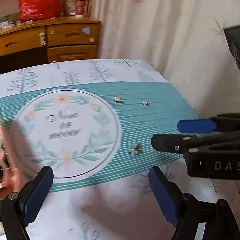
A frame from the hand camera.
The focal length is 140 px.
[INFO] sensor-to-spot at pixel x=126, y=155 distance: 0.216 m.
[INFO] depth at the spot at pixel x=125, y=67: 0.420 m.
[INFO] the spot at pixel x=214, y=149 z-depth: 0.073 m.
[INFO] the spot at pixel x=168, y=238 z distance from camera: 0.137 m.
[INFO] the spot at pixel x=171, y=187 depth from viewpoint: 0.081 m.
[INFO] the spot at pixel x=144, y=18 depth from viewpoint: 0.474 m.
